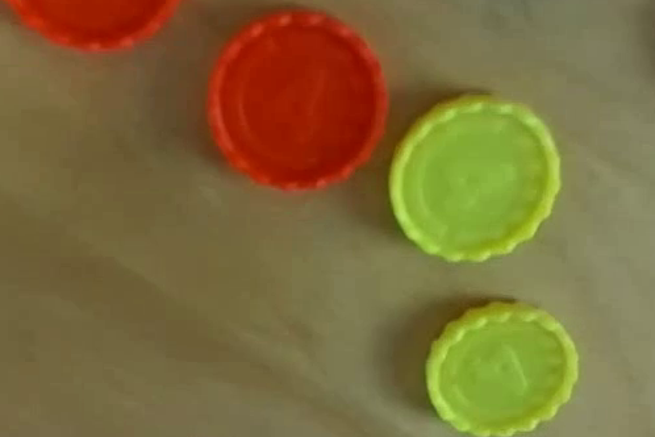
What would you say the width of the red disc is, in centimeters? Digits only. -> 3.2
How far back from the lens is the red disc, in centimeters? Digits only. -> 17.2
